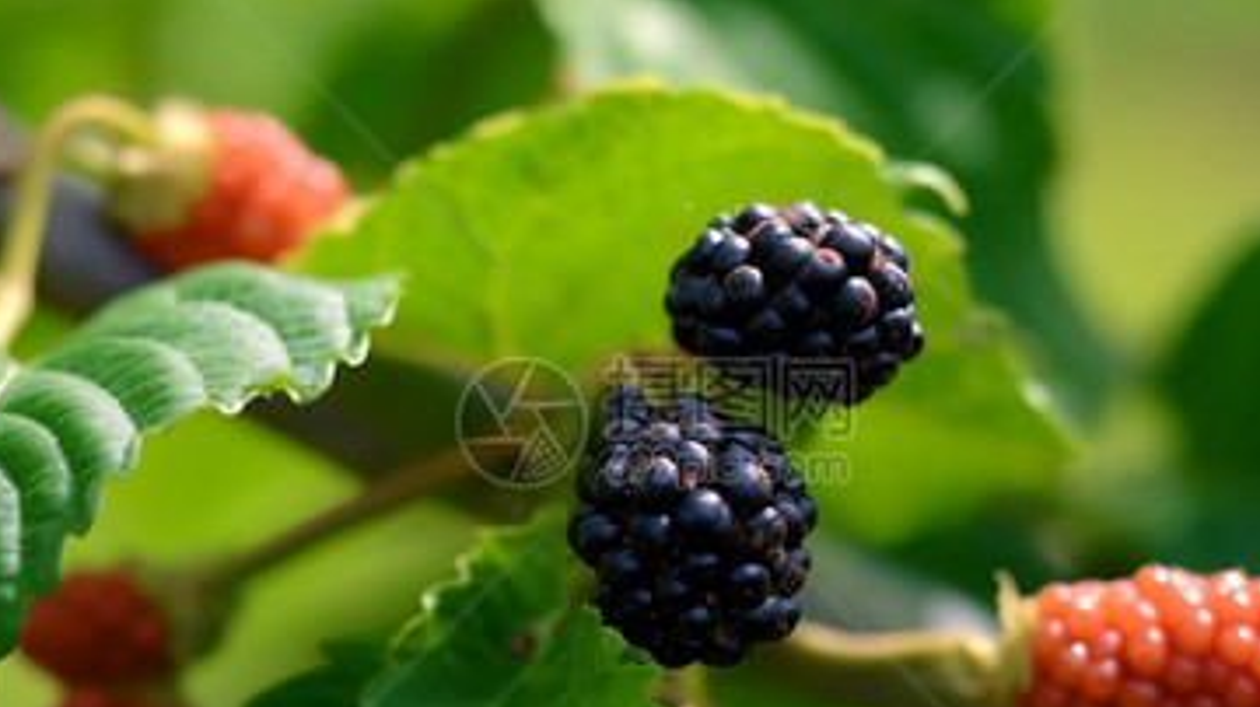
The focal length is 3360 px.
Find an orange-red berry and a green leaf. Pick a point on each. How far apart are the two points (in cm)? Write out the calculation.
Orange-red berry: at (1170, 656), depth ≈ 25.4 cm
Green leaf: at (621, 232), depth ≈ 26.2 cm
Difference across the image ≈ 5.3 cm
Depth difference = 26.2 - 25.4 = 0.8 cm
Distance = √(difference across the image² + depth difference²) = √(5.3² + 0.8²) = 5.4 cm
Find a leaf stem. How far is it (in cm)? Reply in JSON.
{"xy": [40, 201], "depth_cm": 26.9}
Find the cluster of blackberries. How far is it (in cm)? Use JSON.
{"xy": [719, 474], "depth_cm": 23.3}
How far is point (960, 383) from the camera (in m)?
0.27
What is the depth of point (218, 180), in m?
0.28
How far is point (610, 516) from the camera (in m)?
0.23
